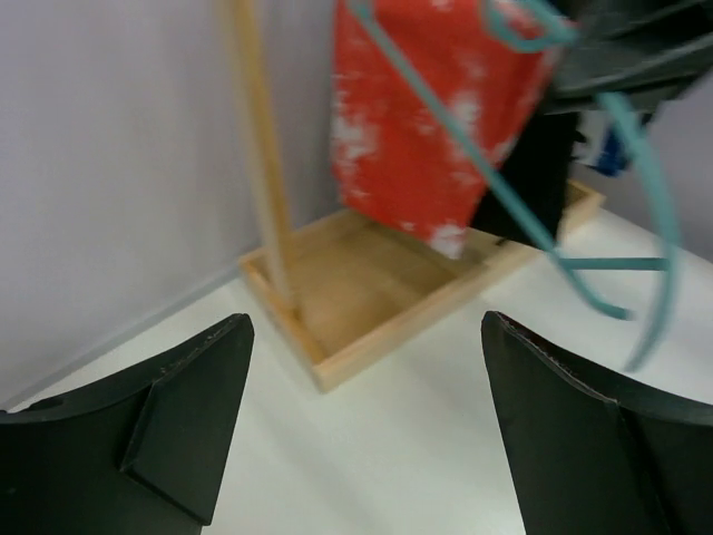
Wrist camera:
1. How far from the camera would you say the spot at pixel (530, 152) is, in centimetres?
About 46.6 cm
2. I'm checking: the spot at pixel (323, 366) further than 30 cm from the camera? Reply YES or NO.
YES
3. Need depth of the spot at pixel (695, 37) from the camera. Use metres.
About 0.202 m
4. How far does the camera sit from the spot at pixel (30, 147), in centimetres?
About 43.2 cm
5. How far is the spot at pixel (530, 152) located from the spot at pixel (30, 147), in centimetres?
About 51.5 cm
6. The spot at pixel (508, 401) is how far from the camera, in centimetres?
About 12.0 cm
